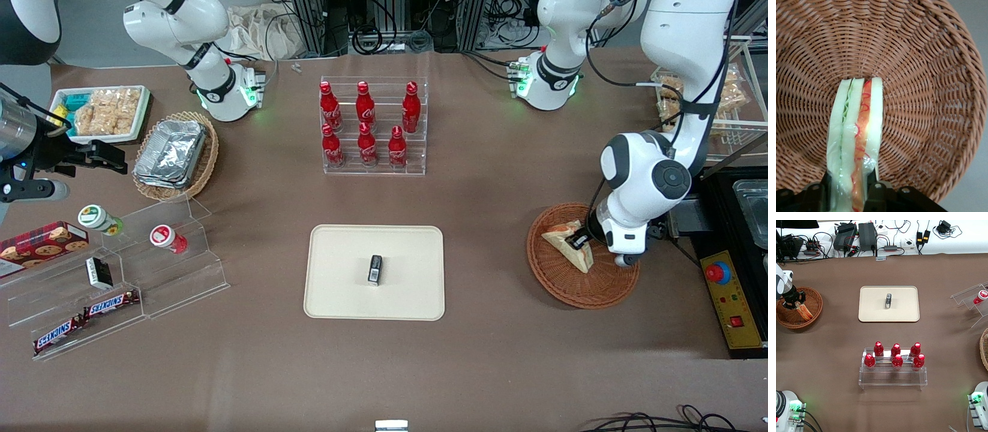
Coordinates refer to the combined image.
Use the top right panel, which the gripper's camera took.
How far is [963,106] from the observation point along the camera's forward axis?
19.6 cm

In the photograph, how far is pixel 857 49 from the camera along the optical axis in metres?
0.207

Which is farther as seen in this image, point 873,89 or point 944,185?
point 944,185

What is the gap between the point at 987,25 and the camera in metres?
0.230

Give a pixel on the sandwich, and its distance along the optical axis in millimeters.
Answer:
(855, 132), 148 millimeters

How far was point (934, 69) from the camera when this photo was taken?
21.3 centimetres

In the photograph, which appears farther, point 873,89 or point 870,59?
point 870,59

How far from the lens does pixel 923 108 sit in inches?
8.89

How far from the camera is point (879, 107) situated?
16.4 cm

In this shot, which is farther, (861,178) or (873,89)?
(873,89)

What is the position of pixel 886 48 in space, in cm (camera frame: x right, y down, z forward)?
(0.5, -7.0, 20.8)

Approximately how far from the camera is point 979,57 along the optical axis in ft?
0.579

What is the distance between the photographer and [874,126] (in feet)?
0.506

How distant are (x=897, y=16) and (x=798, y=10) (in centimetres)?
10.4

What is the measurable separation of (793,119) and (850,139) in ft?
0.375

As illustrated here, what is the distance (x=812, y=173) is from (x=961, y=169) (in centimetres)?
19.0

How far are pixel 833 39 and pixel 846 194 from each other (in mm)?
166

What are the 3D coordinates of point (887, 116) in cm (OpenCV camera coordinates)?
(0.7, 1.3, 22.1)
